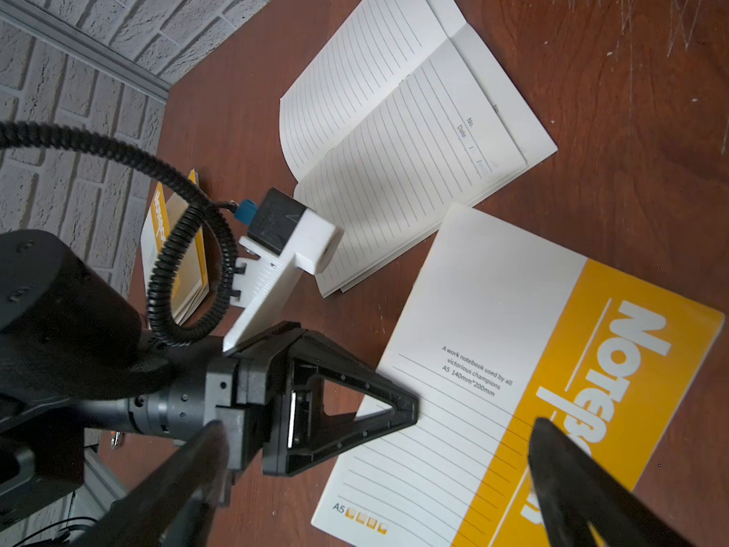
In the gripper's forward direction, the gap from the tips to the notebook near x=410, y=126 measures 0.229 m.
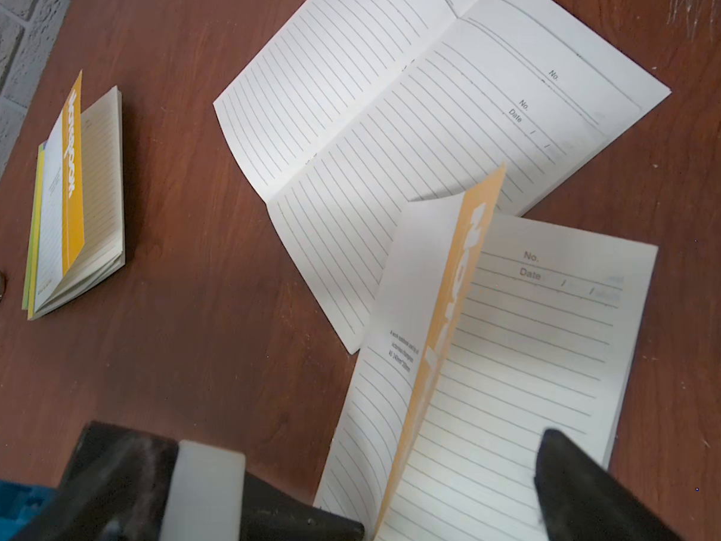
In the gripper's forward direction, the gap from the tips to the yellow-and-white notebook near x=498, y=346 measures 0.117 m.
